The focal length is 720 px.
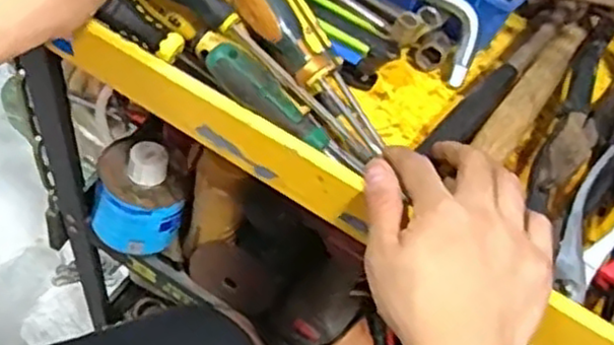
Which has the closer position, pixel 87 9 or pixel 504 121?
pixel 87 9

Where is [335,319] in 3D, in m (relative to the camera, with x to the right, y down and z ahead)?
(0.028, 0.152, 0.742)

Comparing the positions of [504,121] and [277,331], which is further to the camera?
[277,331]

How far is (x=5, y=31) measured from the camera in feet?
1.336

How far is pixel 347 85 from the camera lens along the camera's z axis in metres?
0.567

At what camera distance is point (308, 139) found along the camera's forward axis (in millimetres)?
483

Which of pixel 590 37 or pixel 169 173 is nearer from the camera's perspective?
pixel 590 37

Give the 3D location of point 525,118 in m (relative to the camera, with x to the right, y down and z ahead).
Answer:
(0.160, -0.039, 0.561)

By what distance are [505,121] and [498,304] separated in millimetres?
188

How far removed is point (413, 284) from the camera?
410 mm

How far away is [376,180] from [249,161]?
0.343 ft

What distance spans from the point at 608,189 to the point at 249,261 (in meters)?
0.348

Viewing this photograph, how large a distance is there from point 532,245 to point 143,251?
0.452 m

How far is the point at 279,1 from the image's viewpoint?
516 millimetres

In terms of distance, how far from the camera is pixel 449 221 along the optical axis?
41.9 cm

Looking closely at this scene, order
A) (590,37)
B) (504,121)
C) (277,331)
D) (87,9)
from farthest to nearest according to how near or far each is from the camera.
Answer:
(277,331) → (590,37) → (504,121) → (87,9)

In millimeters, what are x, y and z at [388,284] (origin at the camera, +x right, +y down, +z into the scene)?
(46, 65, 418)

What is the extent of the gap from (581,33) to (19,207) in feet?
3.375

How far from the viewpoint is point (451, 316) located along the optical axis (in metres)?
0.396

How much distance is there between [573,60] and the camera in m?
0.605

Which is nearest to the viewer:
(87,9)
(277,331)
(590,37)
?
(87,9)

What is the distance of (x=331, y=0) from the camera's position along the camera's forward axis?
0.596m

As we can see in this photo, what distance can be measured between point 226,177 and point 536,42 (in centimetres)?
28.1
